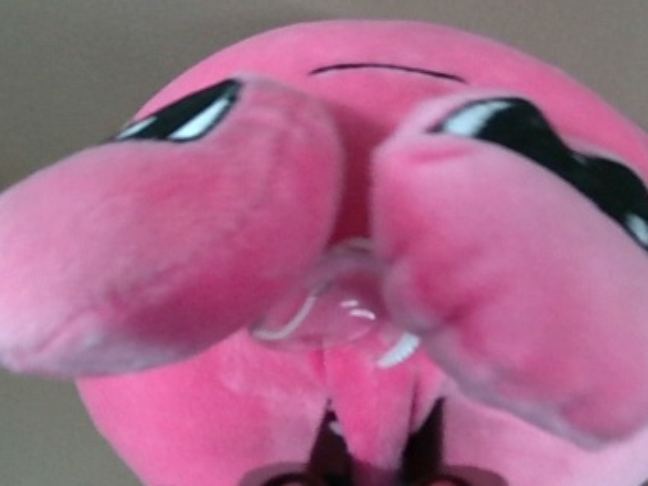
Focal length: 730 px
The camera sees pixel [424, 304] at a depth of 4.9 inches.
Pixel [147, 309] appears at a camera distance of 4.8 inches.
Pixel [502, 341] sits 4.7 inches from the camera.
The distance from the camera to pixel [613, 240] is 5.0 inches.
The scene depth at pixel [147, 255] is 4.8 inches.
